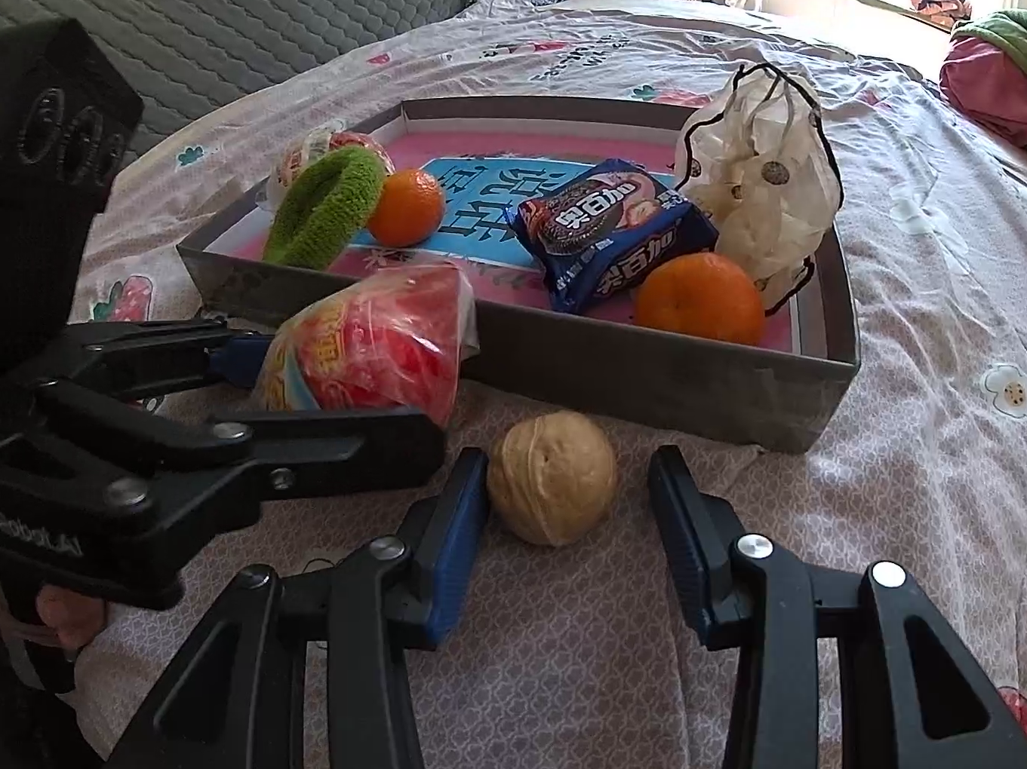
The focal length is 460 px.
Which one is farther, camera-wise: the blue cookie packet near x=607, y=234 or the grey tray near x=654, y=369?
The blue cookie packet.
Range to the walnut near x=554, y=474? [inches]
3.9 inches.
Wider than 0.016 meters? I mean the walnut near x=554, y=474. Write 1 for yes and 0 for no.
1
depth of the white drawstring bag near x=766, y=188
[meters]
0.131 meters.
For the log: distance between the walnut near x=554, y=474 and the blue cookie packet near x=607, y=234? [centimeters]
8.4 centimeters.
